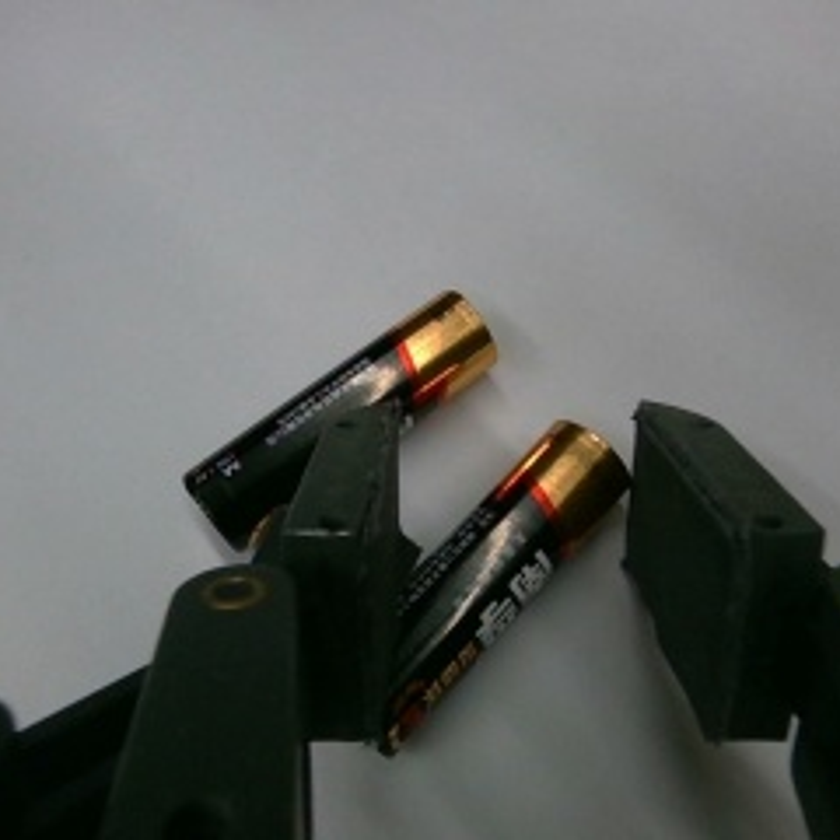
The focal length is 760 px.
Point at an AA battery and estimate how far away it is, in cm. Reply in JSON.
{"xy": [432, 355], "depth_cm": 11.3}
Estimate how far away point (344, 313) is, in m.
0.131
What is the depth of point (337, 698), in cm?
7.1
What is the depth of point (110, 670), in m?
0.107
